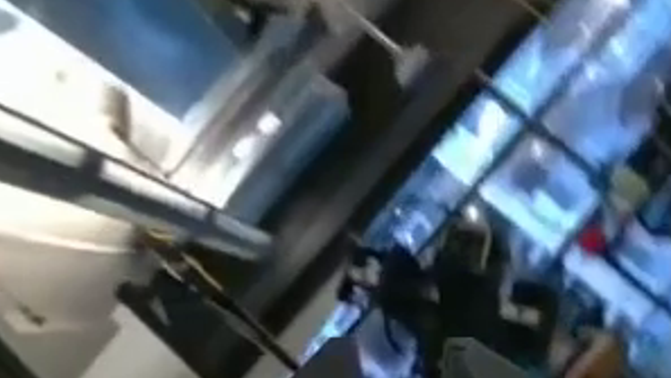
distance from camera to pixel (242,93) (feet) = 11
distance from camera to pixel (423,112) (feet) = 12
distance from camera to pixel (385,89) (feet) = 12
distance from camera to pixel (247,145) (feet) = 12
